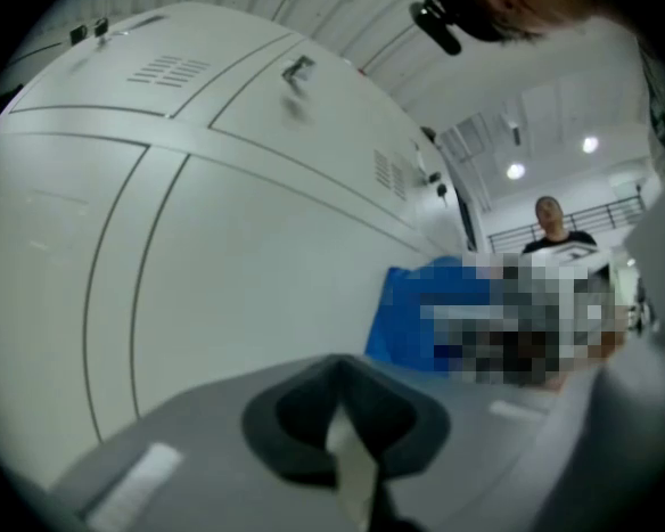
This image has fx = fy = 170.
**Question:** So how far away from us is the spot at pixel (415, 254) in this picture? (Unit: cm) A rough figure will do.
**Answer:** 21 centimeters

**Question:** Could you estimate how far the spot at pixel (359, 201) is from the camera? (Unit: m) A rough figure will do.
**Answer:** 0.17 meters

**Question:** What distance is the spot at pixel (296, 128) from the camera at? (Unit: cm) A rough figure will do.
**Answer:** 14 centimeters

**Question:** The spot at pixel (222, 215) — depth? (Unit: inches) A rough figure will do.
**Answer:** 4 inches

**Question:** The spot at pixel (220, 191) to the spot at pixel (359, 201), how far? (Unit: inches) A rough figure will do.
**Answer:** 5 inches

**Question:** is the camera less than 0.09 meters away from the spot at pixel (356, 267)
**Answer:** no

